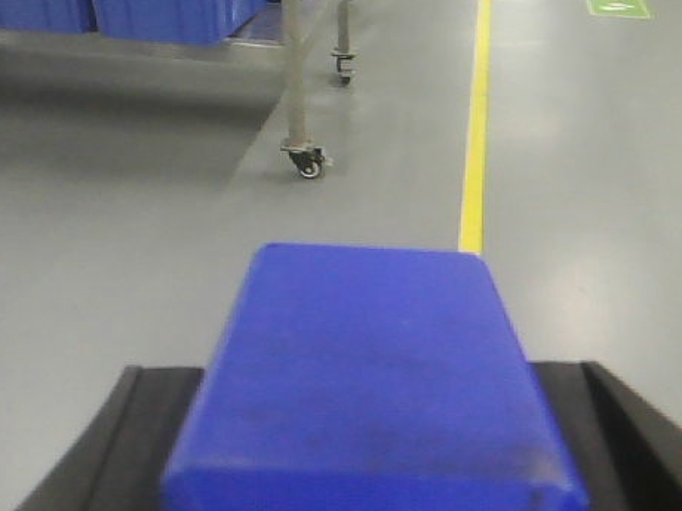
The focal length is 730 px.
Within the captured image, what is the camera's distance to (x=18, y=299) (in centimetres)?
168.7

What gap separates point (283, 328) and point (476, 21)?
3388 mm

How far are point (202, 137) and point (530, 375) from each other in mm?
2329

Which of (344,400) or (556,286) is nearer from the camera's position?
(344,400)

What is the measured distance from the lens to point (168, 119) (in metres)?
2.441

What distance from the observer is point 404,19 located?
3.278 m

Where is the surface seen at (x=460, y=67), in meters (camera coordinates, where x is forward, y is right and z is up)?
(2.799, 0.461, 0.730)

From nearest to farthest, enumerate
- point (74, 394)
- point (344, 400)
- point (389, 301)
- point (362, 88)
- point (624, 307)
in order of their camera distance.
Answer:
point (344, 400)
point (389, 301)
point (74, 394)
point (624, 307)
point (362, 88)

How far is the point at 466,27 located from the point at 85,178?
1837mm

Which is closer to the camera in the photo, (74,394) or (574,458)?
(574,458)

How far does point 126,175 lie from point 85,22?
439 mm

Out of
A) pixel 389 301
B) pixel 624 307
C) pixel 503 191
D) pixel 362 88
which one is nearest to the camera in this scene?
pixel 389 301

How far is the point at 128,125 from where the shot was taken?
2.413 meters

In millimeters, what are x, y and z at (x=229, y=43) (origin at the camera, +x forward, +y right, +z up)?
(1918, -295, 560)

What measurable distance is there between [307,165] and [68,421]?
3.257 ft

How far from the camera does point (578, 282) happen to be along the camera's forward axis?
5.578ft

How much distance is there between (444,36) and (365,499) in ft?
10.502

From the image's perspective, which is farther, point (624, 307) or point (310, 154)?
point (310, 154)

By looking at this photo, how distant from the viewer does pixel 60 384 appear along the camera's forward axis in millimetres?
1471

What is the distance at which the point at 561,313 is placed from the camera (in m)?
1.614

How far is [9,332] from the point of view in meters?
1.600

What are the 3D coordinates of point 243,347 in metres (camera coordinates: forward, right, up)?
(0.095, -0.012, -0.012)

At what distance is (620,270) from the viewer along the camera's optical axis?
1.739m
